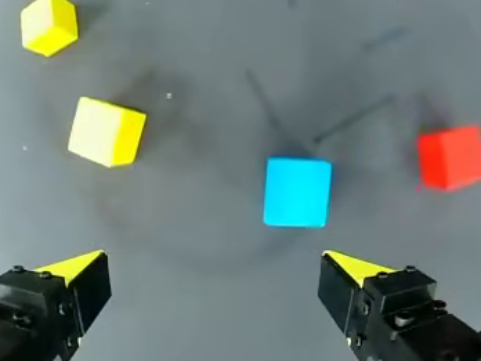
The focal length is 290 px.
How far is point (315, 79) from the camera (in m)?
0.156
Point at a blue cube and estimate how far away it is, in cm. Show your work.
Pixel: (297, 192)
Edge pixels: (295, 226), (299, 158)
Size in the image = sqrt((299 - 295)**2 + (226 - 158)**2) = 68 px
True size ~ 3.1 cm
Distance from the camera = focal length * true size / size in the image = 290 * 3.1 / 68 = 13.2 cm
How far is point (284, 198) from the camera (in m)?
0.130
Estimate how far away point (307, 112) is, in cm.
15.7
